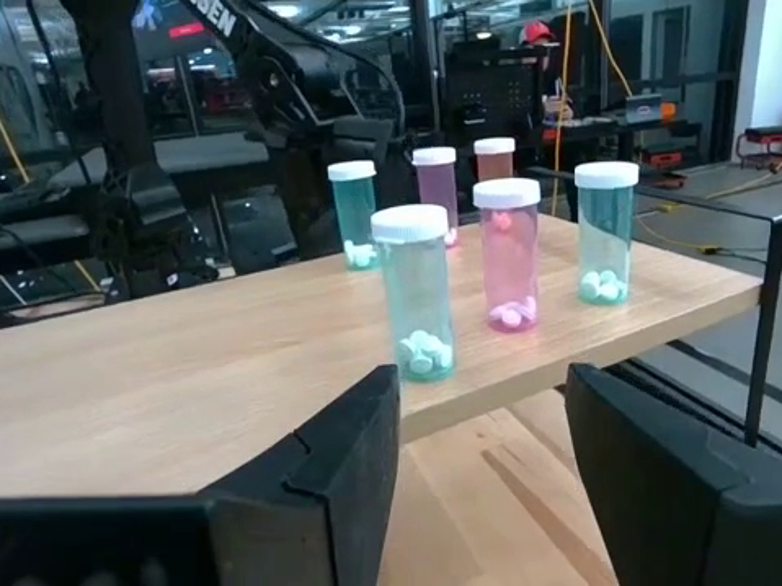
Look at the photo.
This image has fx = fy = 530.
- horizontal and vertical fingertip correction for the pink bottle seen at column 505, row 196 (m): right 0.014, up 0.018
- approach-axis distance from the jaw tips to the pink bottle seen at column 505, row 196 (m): 0.114
